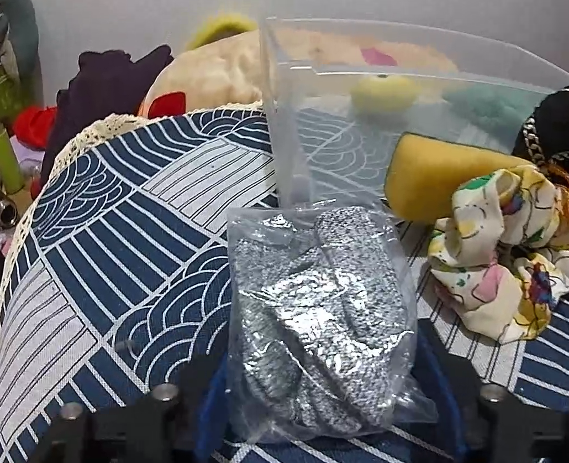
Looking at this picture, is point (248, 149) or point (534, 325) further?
point (248, 149)

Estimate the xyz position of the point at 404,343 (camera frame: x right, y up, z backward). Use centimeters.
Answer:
(3.5, -3.4, -9.3)

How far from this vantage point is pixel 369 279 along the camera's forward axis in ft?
0.353

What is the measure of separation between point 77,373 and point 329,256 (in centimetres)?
11.4

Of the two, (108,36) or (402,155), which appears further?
(108,36)

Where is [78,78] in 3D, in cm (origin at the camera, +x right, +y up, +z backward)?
(-43.0, 30.6, -54.7)

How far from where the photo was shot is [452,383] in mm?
73

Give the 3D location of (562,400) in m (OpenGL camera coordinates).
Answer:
(0.106, -0.067, -0.087)

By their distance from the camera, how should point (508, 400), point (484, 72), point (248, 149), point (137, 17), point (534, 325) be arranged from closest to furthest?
point (508, 400)
point (534, 325)
point (248, 149)
point (484, 72)
point (137, 17)

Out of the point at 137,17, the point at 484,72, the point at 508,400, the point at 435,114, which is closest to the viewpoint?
the point at 508,400

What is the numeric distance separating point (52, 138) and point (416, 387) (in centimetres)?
71.7

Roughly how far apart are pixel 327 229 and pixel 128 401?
101 millimetres

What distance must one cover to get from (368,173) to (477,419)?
12.1 centimetres

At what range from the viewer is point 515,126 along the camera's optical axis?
0.467ft

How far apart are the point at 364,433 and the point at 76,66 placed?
169.9cm

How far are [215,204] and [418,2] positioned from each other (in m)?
1.575

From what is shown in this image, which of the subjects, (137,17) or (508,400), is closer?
(508,400)

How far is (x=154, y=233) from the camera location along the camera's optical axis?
0.550 feet

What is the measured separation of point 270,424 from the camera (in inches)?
3.67

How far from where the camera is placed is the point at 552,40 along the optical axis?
1280 millimetres

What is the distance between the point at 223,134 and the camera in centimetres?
24.2

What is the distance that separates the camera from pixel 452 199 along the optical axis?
0.117 metres

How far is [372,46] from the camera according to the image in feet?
0.823
